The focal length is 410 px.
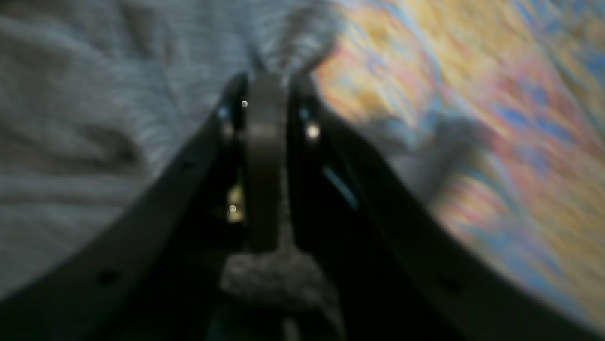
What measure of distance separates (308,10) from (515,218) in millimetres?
176

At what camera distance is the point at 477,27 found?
11.10 inches

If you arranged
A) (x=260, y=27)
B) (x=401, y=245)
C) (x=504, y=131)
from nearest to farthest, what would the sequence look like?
(x=401, y=245) → (x=260, y=27) → (x=504, y=131)

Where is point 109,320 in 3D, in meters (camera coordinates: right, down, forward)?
(-0.023, 0.018, 0.050)

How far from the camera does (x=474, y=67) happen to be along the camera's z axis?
0.273 metres

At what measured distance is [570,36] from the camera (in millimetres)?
322

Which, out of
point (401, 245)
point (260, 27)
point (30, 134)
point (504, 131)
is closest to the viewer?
point (401, 245)

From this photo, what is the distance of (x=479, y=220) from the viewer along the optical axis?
24.9 cm

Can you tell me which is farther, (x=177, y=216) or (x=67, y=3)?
(x=67, y=3)

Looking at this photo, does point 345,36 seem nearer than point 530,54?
Yes

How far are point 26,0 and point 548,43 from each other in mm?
335

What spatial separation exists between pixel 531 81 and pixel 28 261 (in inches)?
12.31

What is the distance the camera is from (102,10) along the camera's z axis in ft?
0.585

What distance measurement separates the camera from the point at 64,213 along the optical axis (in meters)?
0.157

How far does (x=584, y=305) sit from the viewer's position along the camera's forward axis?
27.1 centimetres

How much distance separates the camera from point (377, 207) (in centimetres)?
7.3

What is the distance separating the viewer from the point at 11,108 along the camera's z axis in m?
0.153

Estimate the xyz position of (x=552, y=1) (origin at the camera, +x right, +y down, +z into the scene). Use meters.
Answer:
(0.195, -0.132, 0.322)

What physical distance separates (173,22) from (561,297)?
27.3cm

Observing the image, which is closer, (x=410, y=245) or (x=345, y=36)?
(x=410, y=245)

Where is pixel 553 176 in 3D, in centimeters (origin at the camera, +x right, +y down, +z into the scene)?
(16.4, 0.3, 28.2)

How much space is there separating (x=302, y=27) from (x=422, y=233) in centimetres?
17.9
